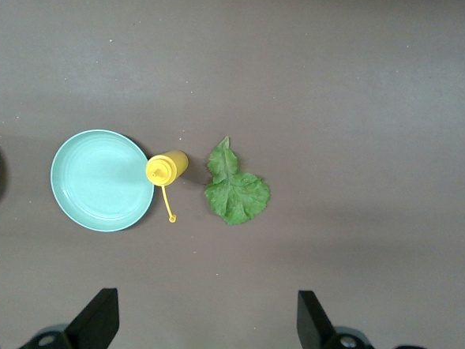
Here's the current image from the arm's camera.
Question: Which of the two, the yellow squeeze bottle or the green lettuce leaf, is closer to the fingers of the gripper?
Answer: the yellow squeeze bottle

